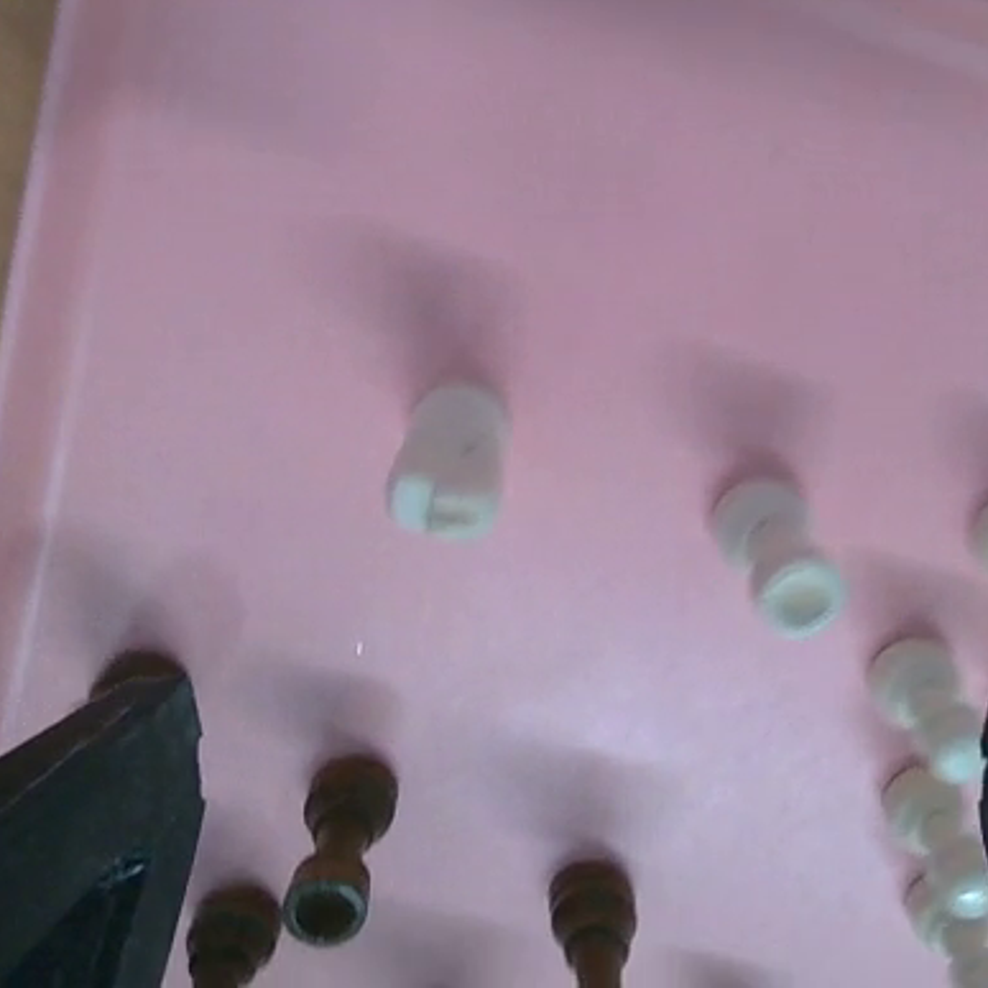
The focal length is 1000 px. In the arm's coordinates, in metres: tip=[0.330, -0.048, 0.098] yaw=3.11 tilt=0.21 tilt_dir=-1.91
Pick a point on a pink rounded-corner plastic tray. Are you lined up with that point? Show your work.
Pink rounded-corner plastic tray: pixel (437, 82)
Spot straight below the gripper: (562, 468)
Gap right in the image ≈ -0.019 m
Gap up in the image ≈ 0.065 m
Image right, in the arm's axes = (cos(yaw), sin(yaw)) = (cos(3.11), sin(3.11)) = (-1.000, 0.032)
Image up, in the arm's axes = (-sin(yaw), cos(yaw)) = (-0.032, -1.000)
Move = gap right · image right + gap up · image up = -0.019 · (-1.000, 0.032) + 0.065 · (-0.032, -1.000) = (0.017, -0.066) m
New position = tip + move = (0.330, -0.048) + (0.017, -0.066) = (0.347, -0.114) m
Length of the move = √(0.017² + (-0.066)²) = 0.068 m
Lined up (within 0.02 m)? 0.068 ≥ 0.02, so no
